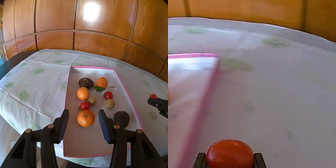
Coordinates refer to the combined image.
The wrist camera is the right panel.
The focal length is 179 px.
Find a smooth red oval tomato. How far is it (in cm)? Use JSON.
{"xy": [230, 159], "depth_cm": 10.6}
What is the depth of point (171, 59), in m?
0.30
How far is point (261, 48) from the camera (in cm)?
34.4
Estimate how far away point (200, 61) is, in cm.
29.5
